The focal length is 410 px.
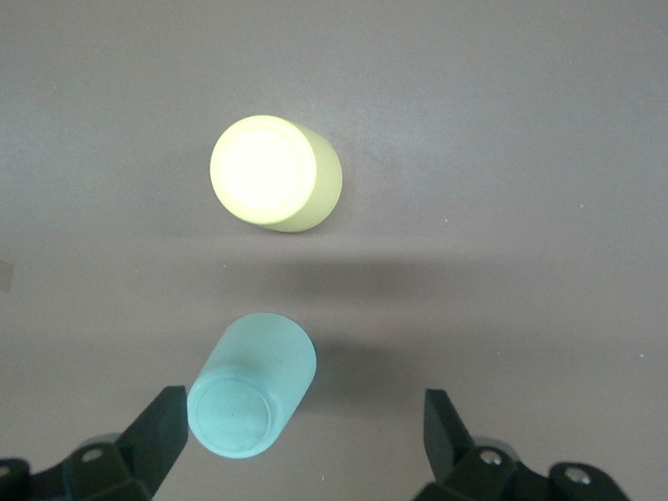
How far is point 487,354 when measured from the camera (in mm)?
296

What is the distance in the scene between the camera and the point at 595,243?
283 millimetres

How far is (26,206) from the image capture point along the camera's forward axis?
0.304 metres

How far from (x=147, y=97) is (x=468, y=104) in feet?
0.747

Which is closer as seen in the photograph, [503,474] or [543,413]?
[503,474]

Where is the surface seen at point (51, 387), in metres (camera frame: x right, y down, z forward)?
(-0.228, 0.109, 0.320)

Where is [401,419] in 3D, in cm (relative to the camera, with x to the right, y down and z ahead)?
(4.9, 12.7, 30.6)

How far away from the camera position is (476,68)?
27.4 centimetres

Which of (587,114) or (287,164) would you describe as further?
(587,114)

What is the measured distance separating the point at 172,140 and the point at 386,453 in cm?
28.5

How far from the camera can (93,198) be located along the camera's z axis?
30.0 cm

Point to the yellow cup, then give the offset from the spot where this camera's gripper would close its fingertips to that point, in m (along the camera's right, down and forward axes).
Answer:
[276, 172], offset (-0.021, -0.101, 0.045)

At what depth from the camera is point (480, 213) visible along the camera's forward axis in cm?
28.5

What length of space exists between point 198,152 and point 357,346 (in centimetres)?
18.3

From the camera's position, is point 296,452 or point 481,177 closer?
point 481,177

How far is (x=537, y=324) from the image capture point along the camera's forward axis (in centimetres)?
29.2

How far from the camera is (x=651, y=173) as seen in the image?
10.85 inches

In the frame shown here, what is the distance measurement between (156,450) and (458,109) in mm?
263
